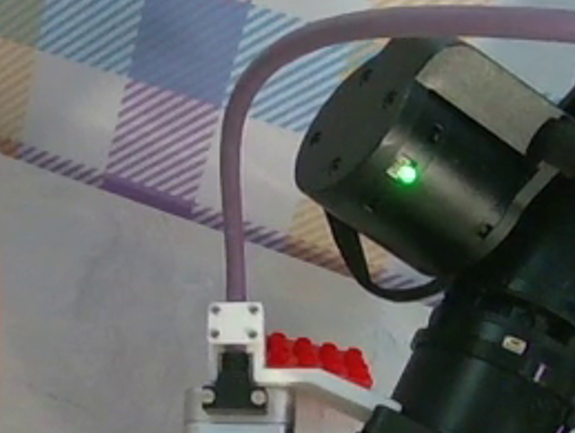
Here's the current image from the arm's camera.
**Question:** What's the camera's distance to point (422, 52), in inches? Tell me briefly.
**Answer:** It's roughly 11.7 inches from the lens.

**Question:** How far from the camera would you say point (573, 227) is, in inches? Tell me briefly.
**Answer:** Roughly 12.7 inches from the viewpoint.

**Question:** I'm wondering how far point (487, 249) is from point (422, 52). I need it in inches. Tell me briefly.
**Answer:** It's about 2.7 inches.

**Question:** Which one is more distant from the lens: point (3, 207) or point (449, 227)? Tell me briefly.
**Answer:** Looks like point (3, 207).

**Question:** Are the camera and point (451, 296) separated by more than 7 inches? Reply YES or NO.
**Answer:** YES.

